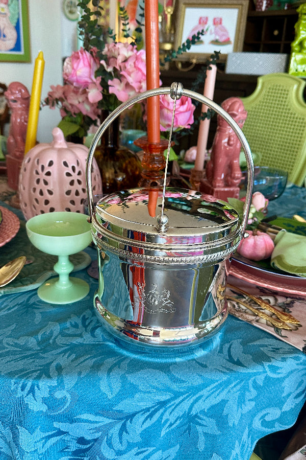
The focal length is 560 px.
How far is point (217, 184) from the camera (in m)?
1.04
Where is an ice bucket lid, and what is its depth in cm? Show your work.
Position in the image: (181, 231)
Opposite edges: (93, 220), (239, 227)
Span in the image = √((239 − 93)² + (227 − 220)²) = 146 px
True span ≈ 18.4 cm
Depth = focal length × true span / span in the image = 560 × 18.4 / 146 = 70.6 cm
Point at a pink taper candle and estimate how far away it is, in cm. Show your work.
Position in the image: (205, 121)
Opposite edges: (198, 170), (212, 65)
Span in the image = √((212 − 198)² + (170 − 65)²) = 106 px
True span ≈ 20.0 cm
Depth = focal length × true span / span in the image = 560 × 20.0 / 106 = 105.7 cm
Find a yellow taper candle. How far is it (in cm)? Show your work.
Position in the image: (34, 103)
Opposite edges: (26, 152), (41, 51)
Span in the image = √((41 − 26)² + (152 − 51)²) = 102 px
True span ≈ 18.9 cm
Depth = focal length × true span / span in the image = 560 × 18.9 / 102 = 103.8 cm
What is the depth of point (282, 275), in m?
0.82
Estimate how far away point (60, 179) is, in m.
0.93
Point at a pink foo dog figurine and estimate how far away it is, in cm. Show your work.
Position in the image: (17, 130)
Opposite edges: (13, 188), (19, 82)
Span in the image = √((19 − 13)² + (188 − 82)²) = 106 px
True span ≈ 22.1 cm
Depth = focal length × true span / span in the image = 560 × 22.1 / 106 = 116.8 cm
